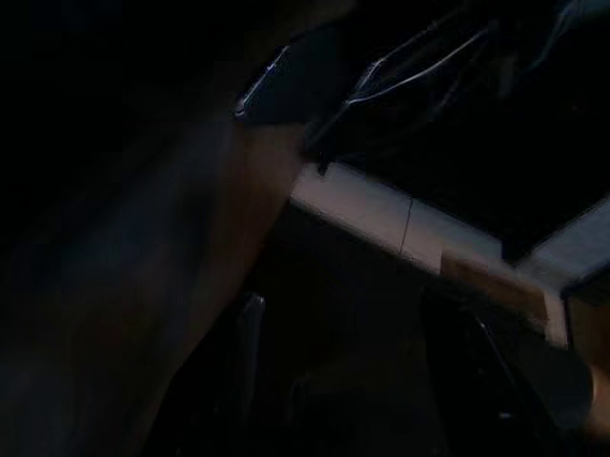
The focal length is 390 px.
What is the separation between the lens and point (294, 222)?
2.977 feet

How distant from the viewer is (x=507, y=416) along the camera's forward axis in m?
0.066

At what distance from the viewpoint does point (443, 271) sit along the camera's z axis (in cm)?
109.7

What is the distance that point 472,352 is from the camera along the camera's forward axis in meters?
0.078

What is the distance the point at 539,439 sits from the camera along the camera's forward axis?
2.42 inches

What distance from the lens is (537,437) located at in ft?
0.204

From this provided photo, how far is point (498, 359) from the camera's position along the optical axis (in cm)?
7.6
